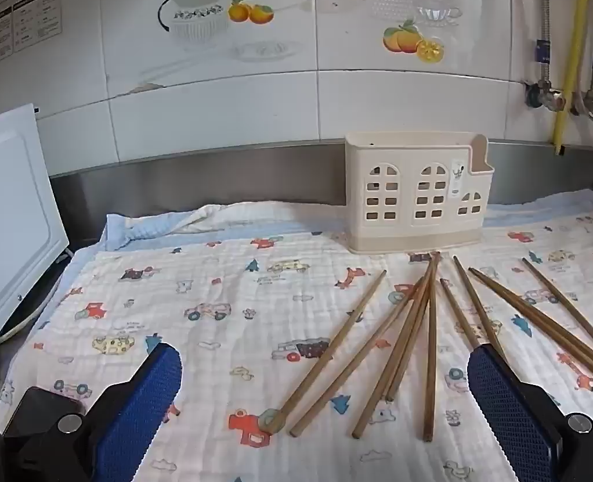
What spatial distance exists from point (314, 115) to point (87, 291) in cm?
40.8

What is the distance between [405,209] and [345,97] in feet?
0.673

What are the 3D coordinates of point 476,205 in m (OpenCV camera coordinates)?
(0.236, -0.047, 0.427)

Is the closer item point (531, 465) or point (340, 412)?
point (531, 465)

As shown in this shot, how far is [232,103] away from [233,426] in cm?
43.3

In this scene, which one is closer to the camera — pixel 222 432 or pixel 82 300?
pixel 222 432

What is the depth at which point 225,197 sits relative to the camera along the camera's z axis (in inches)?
21.40

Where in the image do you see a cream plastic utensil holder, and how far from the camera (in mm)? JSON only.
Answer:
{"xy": [415, 193], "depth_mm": 409}

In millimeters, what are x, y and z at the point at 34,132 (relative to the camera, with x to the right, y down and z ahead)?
(-391, -160, 407)

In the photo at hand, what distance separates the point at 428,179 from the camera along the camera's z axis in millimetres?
399

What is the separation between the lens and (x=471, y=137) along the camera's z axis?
17.12 inches

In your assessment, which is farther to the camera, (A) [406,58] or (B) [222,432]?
(A) [406,58]

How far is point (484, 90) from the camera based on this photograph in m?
0.497

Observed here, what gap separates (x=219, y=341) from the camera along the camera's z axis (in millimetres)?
329

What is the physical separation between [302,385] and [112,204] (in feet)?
1.465

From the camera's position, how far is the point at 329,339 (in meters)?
0.323

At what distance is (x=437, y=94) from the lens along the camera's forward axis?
0.503 meters

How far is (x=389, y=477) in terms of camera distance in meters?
0.197

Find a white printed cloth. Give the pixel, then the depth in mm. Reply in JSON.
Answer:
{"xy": [261, 479], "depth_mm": 205}
